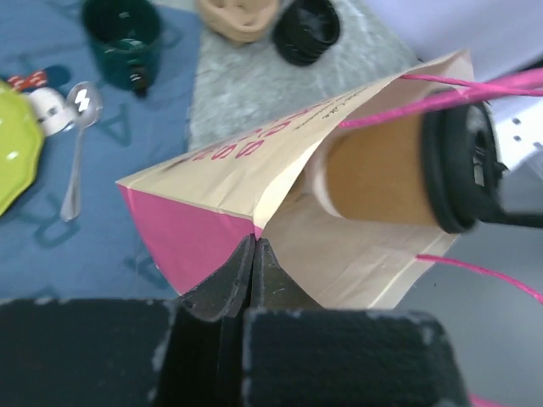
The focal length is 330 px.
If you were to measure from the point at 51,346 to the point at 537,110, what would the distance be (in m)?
0.469

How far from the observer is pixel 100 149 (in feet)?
1.341

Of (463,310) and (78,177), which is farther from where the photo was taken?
(463,310)

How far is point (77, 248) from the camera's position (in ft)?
1.225

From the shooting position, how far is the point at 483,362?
0.506m

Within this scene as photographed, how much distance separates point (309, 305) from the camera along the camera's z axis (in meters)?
0.078

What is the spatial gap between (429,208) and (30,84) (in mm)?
464

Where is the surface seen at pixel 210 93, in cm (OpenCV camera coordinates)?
(-8.7, -16.3, 48.2)

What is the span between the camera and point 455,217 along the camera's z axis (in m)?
0.184

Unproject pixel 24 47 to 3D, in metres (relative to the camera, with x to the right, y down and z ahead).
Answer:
(-0.308, -0.198, 0.411)

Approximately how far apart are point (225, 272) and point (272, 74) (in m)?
0.483

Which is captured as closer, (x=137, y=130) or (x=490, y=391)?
(x=137, y=130)

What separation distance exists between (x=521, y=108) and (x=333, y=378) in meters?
0.463

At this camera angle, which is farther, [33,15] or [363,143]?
[33,15]

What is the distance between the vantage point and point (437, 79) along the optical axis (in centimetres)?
20.4

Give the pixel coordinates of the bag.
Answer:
(216,170)

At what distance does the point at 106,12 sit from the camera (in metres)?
0.399

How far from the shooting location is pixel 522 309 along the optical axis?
0.558m
